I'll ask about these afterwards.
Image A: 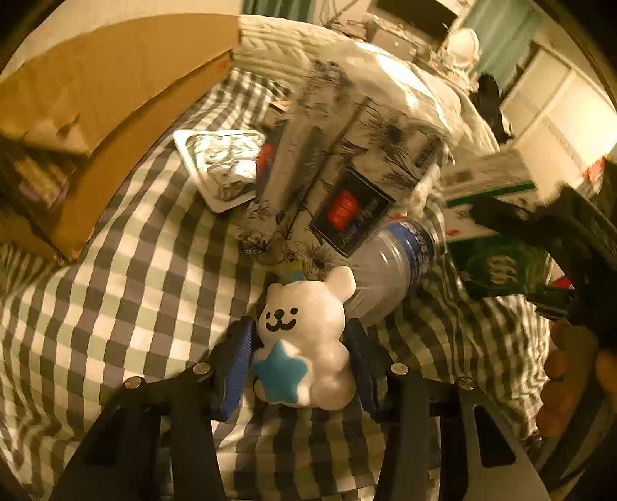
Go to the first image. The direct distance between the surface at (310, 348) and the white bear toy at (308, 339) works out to 0.4 cm.
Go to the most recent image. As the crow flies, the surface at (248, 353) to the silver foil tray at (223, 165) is 11.8 cm.
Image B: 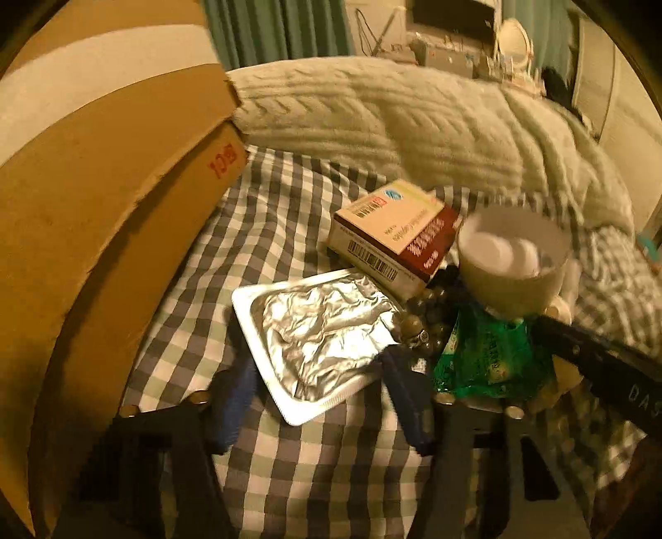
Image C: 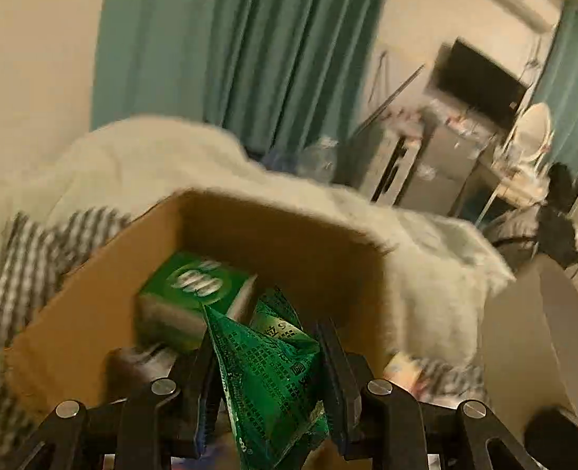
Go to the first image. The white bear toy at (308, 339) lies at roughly 9.0 cm from the camera.
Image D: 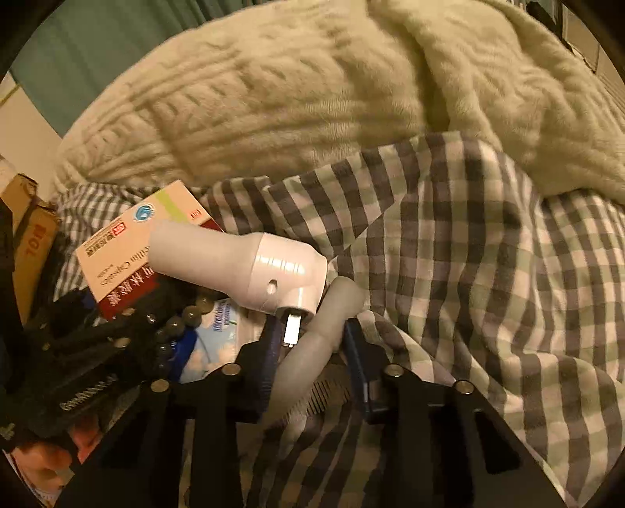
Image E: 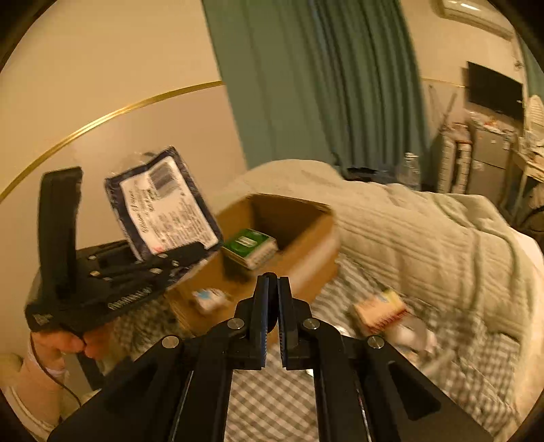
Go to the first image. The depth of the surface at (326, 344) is 8.9 cm.
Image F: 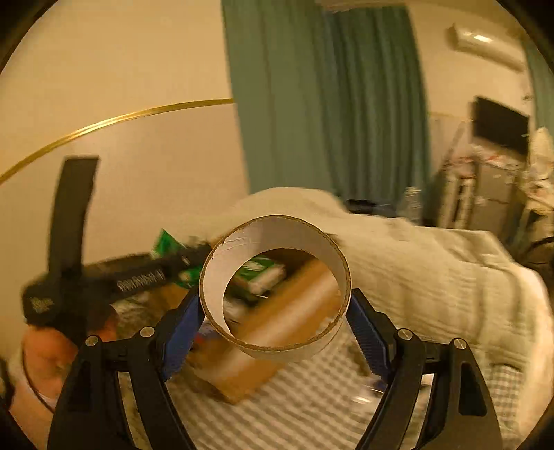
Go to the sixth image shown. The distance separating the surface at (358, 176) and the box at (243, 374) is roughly 221.5 cm.
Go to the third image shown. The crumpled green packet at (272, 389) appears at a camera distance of 8.9 cm.
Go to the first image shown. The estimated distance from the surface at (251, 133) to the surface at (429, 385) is 20.0 cm.
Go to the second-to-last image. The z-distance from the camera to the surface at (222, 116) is 82.3 cm.
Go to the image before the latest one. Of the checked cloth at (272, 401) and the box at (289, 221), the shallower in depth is the checked cloth.
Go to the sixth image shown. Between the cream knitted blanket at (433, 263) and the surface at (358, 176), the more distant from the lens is the surface at (358, 176).
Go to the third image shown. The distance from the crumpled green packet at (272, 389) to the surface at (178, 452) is 3.5 cm.
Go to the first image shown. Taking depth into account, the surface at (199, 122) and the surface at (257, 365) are 17.1 cm apart.
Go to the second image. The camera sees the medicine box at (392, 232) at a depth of 15.6 cm.
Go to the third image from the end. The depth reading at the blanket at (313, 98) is 11.0 cm.
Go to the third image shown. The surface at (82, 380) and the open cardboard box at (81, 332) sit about 4.4 cm from each other.
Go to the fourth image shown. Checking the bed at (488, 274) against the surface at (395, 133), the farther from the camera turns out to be the surface at (395, 133).
